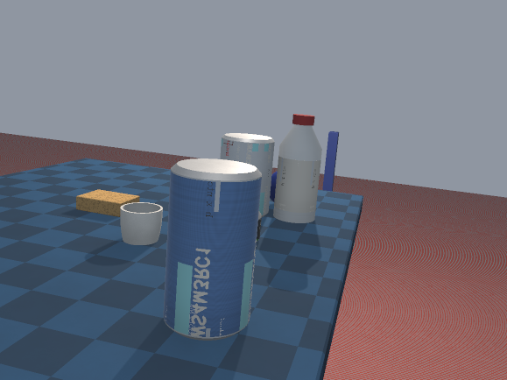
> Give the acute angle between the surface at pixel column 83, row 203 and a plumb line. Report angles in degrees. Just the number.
0
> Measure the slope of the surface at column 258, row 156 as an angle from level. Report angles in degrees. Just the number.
90
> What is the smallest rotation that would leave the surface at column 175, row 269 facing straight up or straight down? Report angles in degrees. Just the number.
90
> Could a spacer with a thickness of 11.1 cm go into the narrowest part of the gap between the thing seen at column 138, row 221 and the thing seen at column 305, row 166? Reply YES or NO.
YES.
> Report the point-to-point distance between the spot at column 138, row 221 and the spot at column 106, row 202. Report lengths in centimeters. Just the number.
12.5
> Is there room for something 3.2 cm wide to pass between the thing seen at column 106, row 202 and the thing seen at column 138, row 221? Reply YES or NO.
YES.
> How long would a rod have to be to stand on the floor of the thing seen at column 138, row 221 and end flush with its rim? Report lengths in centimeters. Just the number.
3.1
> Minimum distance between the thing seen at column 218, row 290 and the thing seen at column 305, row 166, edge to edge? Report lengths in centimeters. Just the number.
26.2
